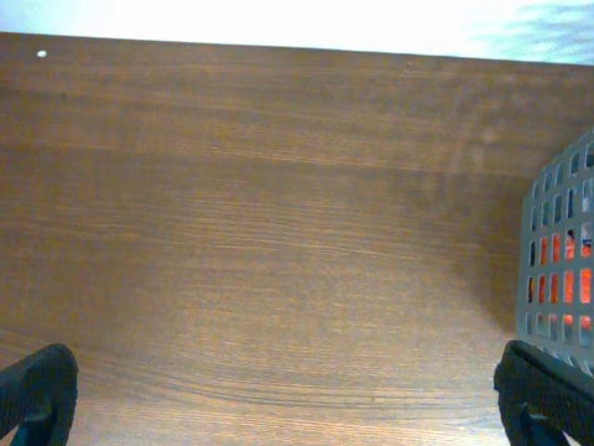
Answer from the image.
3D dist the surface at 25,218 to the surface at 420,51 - 50.9 cm.
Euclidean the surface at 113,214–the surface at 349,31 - 34.5 cm.
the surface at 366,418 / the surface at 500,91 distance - 40.7 cm.
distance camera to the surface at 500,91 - 48.1 cm.
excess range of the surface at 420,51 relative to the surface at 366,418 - 7.2 cm.
